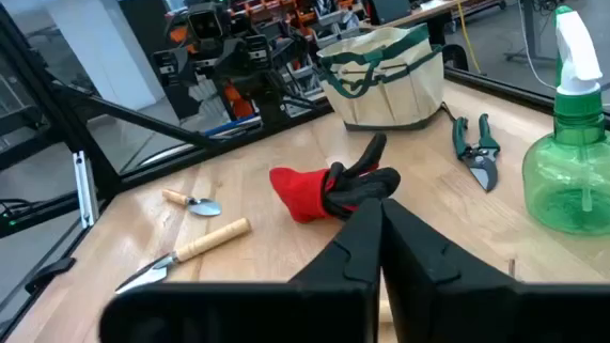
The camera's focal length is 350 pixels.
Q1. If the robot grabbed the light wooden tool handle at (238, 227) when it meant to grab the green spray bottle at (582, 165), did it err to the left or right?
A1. left

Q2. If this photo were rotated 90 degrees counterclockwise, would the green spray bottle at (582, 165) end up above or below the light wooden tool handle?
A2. above

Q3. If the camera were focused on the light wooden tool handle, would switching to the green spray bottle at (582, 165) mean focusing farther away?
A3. no

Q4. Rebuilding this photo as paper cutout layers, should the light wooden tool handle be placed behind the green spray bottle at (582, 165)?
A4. yes

